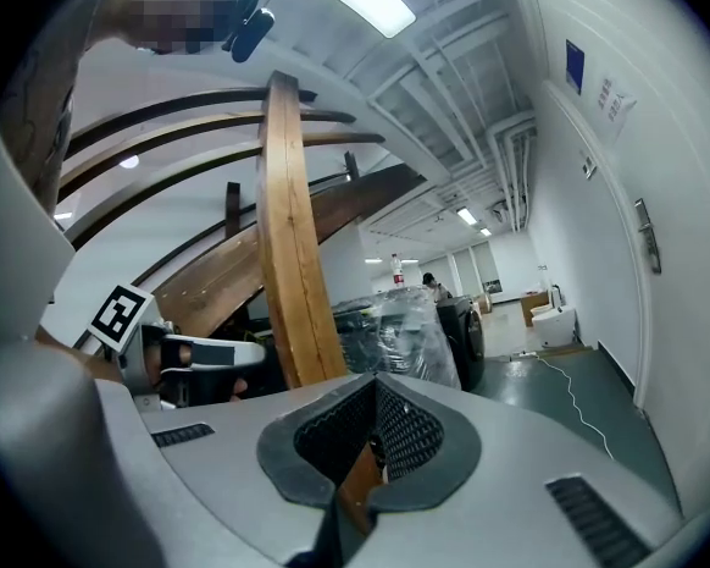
Point x=519, y=240 sits 365 centimetres from the camera.
The distance from the camera to point x=473, y=327 minus the distance to point x=516, y=402 comes out to 56 centimetres.
The distance from the camera to point x=376, y=163 is 296 centimetres.
Relative to the camera, point x=333, y=296 sits at a depth of 257 centimetres.
The scene depth at point x=319, y=160 is 276 centimetres.
The range from the camera to point x=350, y=265 is 290 centimetres.
